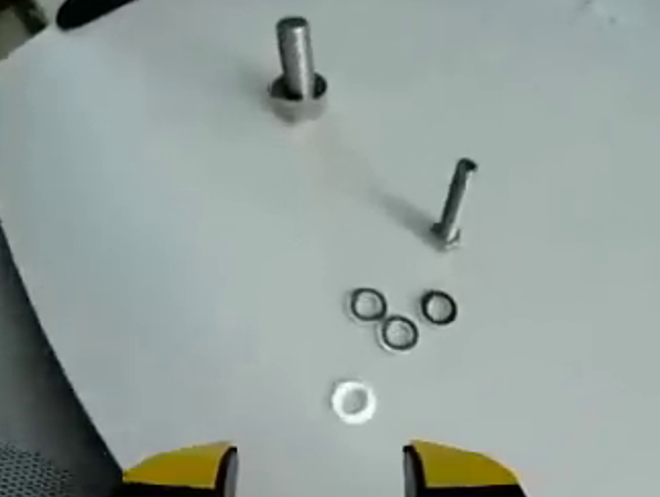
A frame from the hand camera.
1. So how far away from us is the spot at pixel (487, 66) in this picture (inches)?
I'd estimate 11.7 in.
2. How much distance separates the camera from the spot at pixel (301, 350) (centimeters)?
Looks like 19.4 cm.
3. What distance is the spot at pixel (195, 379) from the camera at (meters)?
0.188 m.
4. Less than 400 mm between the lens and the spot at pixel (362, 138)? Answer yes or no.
yes
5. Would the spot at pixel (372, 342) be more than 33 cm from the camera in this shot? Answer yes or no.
no
